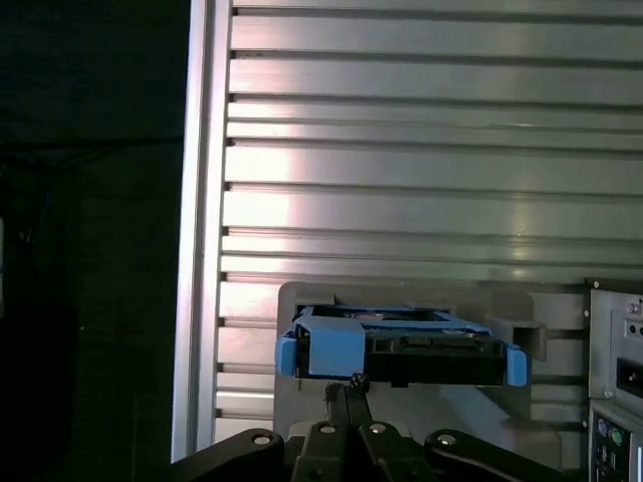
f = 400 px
### please estimate depth for point (x=215, y=184)
Measure in cm. Round it.
35 cm

### i need the depth for point (x=241, y=96)
Measure in cm. Round it.
36 cm

### How far apart, point to point, are point (x=528, y=450) and point (x=215, y=184) in cm? Round it.
30 cm

